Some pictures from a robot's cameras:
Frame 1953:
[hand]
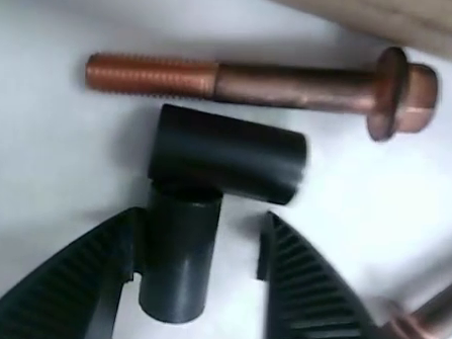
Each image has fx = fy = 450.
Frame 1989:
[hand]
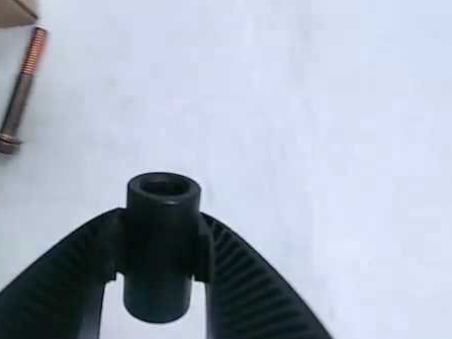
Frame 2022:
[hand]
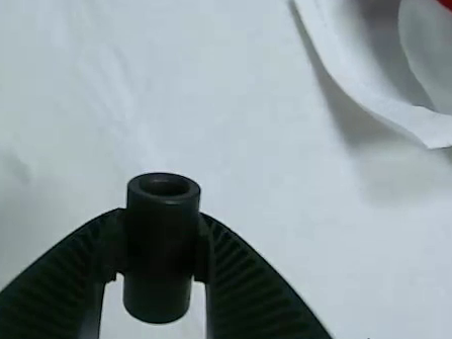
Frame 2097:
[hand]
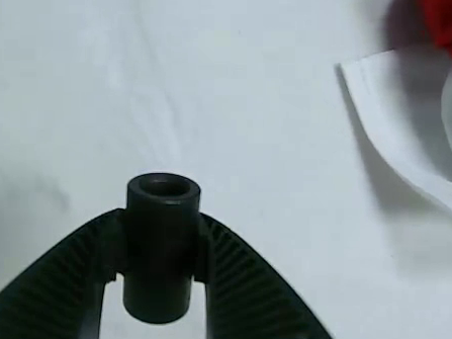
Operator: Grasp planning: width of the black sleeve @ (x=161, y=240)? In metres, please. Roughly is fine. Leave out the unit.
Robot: 0.02
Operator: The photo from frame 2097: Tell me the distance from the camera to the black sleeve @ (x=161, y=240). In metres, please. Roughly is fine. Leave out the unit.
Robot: 0.13
